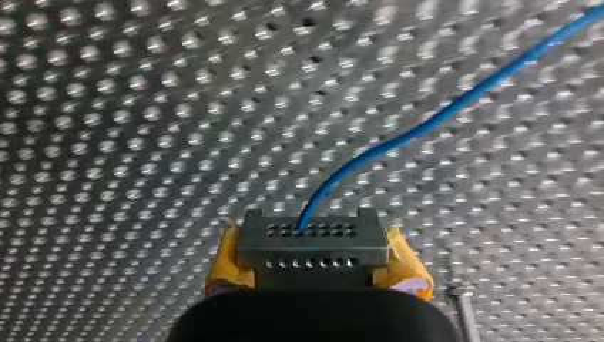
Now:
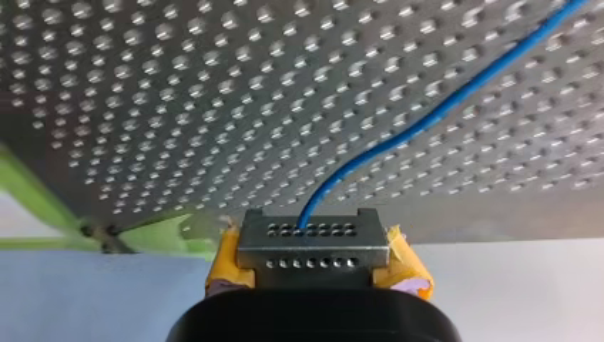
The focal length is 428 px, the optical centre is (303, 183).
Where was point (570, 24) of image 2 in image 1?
hidden
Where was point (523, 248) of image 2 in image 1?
out of view
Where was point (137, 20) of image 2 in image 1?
out of view
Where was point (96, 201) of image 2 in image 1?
out of view
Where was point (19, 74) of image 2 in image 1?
out of view
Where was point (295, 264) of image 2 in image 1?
moved
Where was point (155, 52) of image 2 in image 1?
out of view
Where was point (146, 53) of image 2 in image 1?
out of view
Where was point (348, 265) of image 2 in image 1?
moved
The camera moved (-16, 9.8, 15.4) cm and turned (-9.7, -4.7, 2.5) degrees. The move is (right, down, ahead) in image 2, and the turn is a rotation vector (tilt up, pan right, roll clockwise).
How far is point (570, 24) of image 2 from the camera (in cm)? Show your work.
Match in image 1: hidden, so can't triangulate
Depth ≈ 20.8 cm
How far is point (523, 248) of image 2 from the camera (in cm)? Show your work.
Match in image 1: out of view, so can't triangulate
Depth ≈ 35.8 cm
